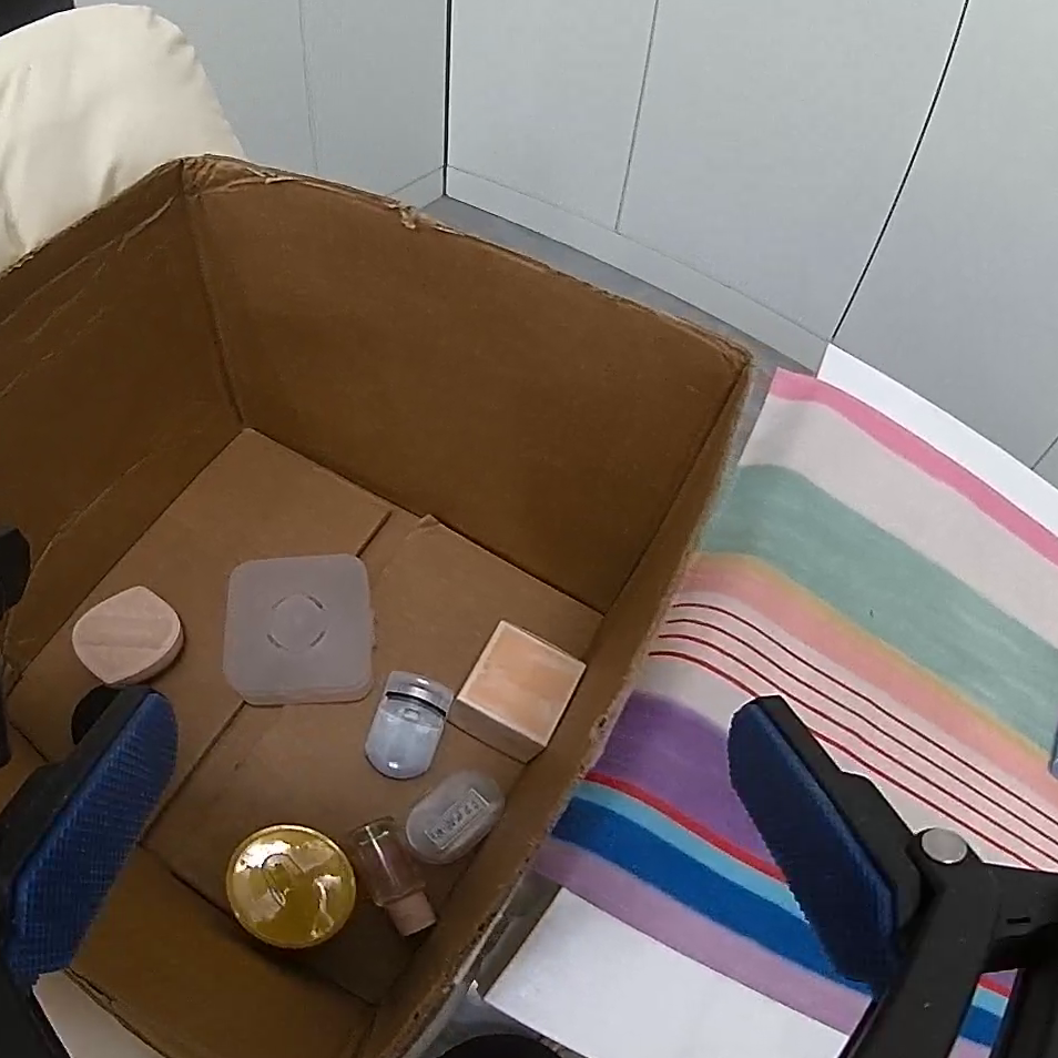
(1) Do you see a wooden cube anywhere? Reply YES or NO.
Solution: YES.
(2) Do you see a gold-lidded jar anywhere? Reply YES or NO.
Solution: YES.
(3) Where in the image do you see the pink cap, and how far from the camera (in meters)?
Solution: (410, 913), 0.293 meters
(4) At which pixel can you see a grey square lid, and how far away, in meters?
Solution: (298, 628), 0.359 meters
